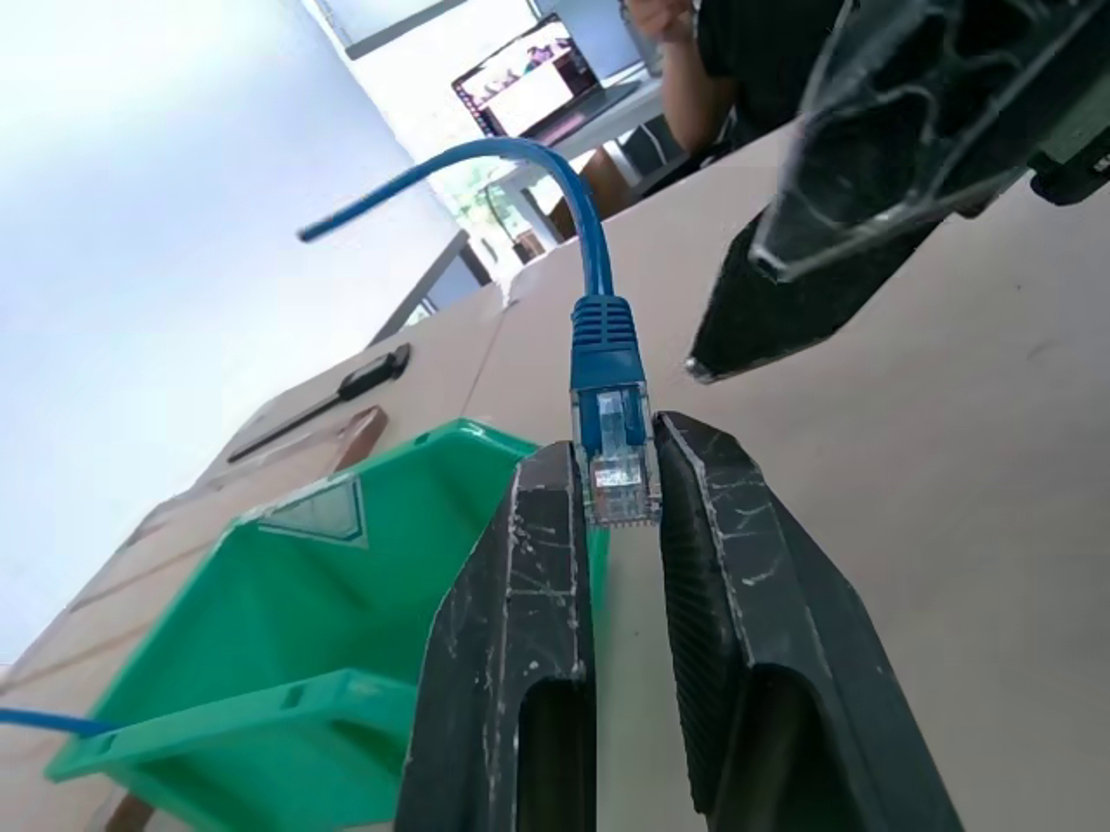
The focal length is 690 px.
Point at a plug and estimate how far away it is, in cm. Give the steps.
Position in the image: (614, 449)
Edges: (573, 415), (647, 405)
Apparent size = sqrt((647 - 573)^2 + (415 - 405)^2) = 75 px
Physical size: about 1.0 cm
Depth = focal length * physical size / apparent size = 690 * 1.0 / 75 = 9.2 cm
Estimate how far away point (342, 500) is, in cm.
28.9
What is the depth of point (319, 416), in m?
0.673
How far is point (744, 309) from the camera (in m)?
0.129
